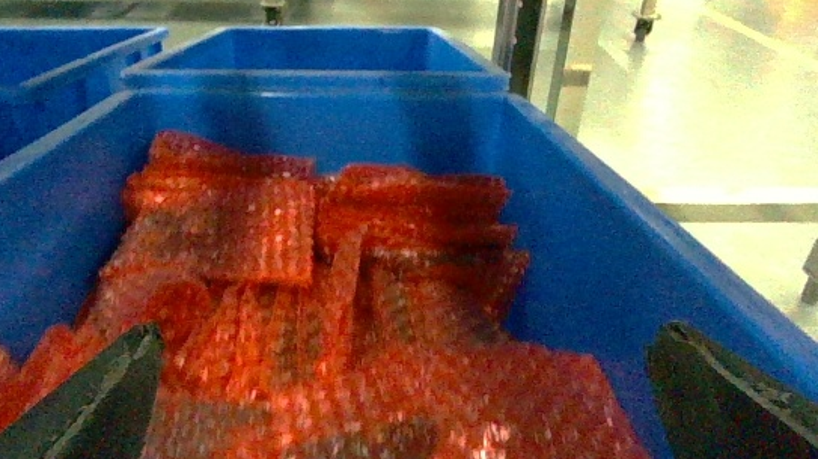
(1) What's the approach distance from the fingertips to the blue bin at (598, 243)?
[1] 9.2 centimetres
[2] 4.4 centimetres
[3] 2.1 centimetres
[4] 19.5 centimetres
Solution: 4
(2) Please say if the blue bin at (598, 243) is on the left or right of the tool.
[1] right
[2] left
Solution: 1
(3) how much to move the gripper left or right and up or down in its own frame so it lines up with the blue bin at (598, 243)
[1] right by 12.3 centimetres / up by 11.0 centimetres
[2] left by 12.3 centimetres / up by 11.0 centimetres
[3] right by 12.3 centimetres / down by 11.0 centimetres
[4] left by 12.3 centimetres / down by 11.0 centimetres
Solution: 3
